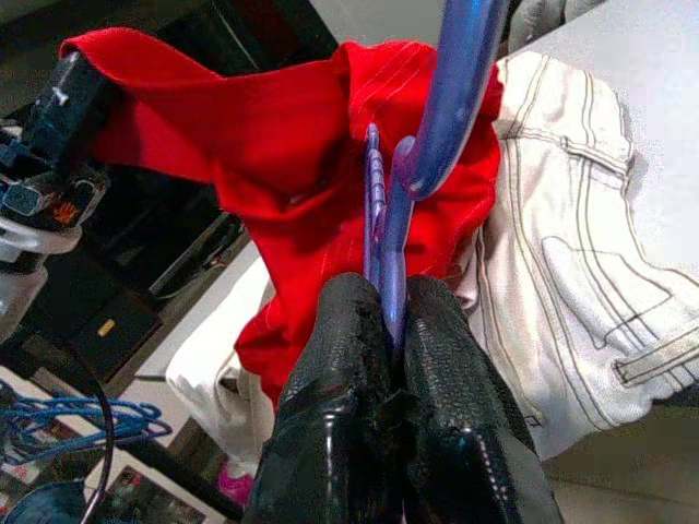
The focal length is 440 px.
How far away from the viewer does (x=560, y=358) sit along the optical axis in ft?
0.750

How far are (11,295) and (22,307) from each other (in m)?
0.014

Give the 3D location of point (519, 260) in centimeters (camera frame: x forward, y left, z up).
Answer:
(27.0, -10.5, -0.2)

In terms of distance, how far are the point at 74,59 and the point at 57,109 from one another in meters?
0.027

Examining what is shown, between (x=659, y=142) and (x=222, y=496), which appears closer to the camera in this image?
(x=659, y=142)

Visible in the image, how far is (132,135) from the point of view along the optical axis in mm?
244

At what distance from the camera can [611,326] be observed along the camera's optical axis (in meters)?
0.211

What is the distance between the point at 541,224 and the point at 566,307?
63 millimetres

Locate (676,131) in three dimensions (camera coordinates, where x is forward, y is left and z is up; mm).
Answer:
(325, -243, 93)

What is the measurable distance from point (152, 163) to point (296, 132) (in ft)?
0.273

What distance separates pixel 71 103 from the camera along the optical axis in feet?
0.729

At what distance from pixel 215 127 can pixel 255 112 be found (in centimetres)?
2.1

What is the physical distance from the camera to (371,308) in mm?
76

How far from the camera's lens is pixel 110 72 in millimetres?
213

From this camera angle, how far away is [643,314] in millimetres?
198

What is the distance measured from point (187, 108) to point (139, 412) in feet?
1.265

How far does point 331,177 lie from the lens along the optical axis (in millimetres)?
260

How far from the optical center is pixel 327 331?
7.0cm

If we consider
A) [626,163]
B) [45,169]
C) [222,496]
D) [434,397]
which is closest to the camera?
[434,397]

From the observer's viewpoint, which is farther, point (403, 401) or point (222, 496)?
point (222, 496)

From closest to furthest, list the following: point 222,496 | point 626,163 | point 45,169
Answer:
point 45,169
point 626,163
point 222,496

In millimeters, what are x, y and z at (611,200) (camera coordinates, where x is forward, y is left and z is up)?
(300, -180, 39)

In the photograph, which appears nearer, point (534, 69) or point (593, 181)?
point (593, 181)
